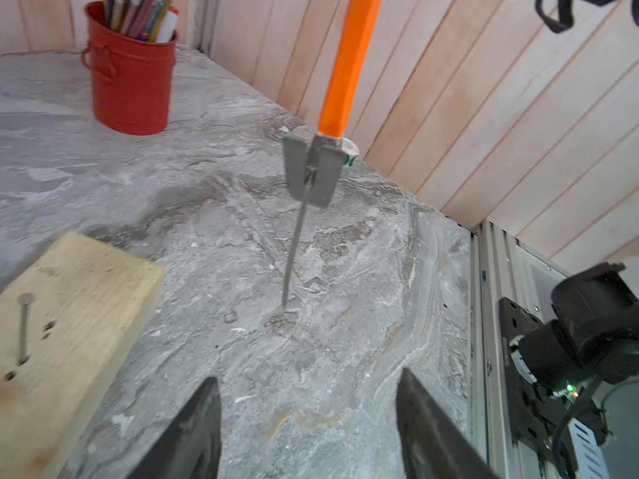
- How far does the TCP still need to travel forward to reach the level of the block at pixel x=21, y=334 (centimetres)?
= 6.4
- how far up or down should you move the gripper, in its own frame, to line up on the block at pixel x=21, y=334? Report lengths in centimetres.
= down 4.9
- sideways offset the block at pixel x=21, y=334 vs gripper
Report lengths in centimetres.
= left 16.4
